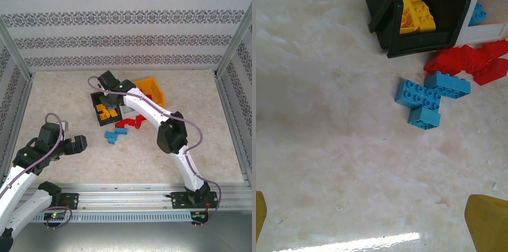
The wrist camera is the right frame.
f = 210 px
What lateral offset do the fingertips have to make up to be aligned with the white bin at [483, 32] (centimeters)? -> Centering the tool tip on the white bin at [483, 32] calls for a sideways translation of 19.4 cm right.
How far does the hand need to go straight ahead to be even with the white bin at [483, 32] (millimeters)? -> The approach-axis offset between the TCP and the white bin at [483, 32] is 305 mm.
